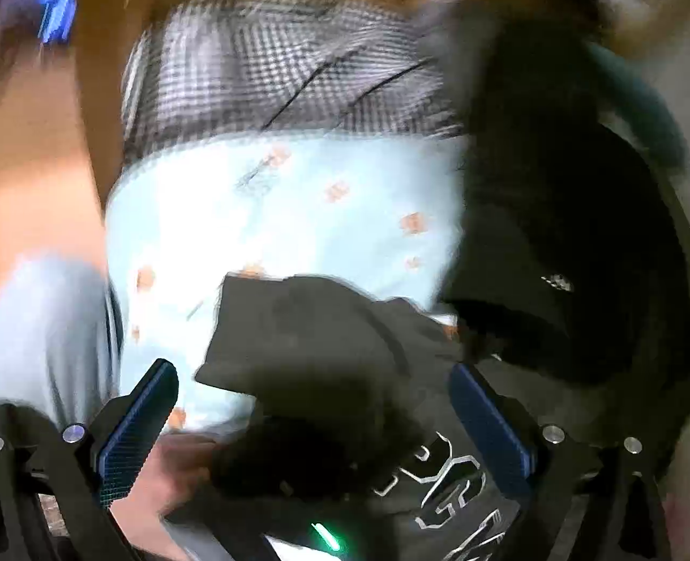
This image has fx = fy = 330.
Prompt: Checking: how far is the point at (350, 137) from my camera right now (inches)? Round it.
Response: ~14 inches

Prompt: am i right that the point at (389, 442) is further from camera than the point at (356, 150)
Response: no

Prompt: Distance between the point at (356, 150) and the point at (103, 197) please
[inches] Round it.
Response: ~12 inches

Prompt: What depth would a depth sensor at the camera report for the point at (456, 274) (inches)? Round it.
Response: ~13 inches

